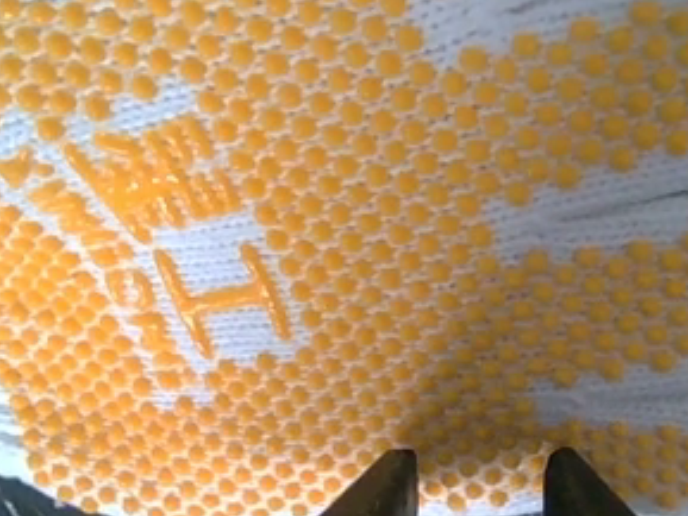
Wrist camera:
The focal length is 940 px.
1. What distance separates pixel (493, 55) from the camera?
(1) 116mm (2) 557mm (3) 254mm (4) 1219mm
(1) 116mm
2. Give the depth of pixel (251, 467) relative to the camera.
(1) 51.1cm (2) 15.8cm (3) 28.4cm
(2) 15.8cm
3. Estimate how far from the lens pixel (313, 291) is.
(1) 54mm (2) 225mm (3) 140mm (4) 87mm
(3) 140mm
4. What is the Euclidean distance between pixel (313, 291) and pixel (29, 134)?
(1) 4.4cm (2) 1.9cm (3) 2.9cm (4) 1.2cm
(1) 4.4cm
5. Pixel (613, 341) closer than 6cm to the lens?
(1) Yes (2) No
(2) No
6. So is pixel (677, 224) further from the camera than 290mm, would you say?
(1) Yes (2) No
(2) No
